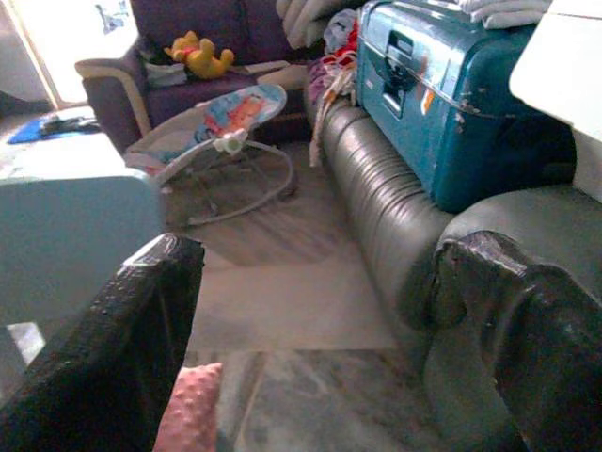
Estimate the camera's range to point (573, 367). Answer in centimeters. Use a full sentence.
The distance from the camera to point (573, 367) is 6.1 cm.
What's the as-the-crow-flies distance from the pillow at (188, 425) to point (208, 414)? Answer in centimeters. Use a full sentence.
The estimated distance from point (208, 414) to the pillow at (188, 425) is 3.3 cm.
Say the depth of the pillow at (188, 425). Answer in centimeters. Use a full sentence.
The pillow at (188, 425) appears at a camera distance of 47.8 cm.
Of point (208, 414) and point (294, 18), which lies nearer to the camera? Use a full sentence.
Weighing point (208, 414) against point (294, 18) for camera distance, the nearer is point (208, 414).
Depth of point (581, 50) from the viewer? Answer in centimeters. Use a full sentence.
Point (581, 50) has a depth from the camera of 36.0 cm.
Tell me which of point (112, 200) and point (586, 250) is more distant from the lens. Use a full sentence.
Depth comparison of point (112, 200) and point (586, 250): the farther is point (112, 200).
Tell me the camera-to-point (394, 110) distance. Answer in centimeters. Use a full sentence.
The depth of point (394, 110) is 78.2 cm.
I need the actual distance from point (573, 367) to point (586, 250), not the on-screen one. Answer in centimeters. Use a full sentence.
Going straight from point (573, 367) to point (586, 250) covers 40.4 cm.
